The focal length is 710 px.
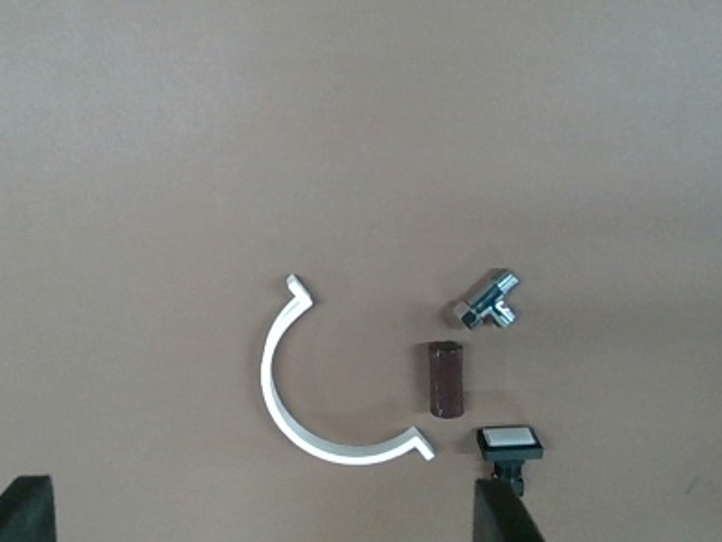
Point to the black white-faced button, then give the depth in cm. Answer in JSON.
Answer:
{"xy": [507, 443], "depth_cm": 62.9}

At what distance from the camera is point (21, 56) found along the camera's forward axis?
0.564 m

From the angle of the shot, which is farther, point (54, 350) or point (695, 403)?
point (695, 403)

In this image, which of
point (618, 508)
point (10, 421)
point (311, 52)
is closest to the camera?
point (311, 52)

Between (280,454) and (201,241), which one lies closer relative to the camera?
(201,241)

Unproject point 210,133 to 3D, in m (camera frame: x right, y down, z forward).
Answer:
(-0.127, -0.116, 0.586)

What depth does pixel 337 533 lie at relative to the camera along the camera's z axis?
658 mm

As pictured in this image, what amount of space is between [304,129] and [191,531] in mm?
378

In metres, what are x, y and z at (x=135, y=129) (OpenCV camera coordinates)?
(-0.190, -0.119, 0.581)

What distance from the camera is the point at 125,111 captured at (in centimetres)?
57.8

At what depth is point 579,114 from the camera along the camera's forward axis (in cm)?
60.3

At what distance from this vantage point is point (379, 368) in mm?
632

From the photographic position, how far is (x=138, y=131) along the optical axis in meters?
0.582

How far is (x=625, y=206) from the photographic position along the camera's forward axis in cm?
62.0

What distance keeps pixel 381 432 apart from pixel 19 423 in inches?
12.79

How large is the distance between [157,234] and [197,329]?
3.55 inches

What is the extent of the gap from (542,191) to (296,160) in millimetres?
210

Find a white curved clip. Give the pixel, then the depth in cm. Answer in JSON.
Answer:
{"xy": [300, 434], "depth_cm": 62.3}

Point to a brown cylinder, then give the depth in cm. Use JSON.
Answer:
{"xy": [451, 379], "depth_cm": 61.7}

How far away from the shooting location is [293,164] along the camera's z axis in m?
0.595

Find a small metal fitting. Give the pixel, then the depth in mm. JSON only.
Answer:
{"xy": [493, 300], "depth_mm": 609}
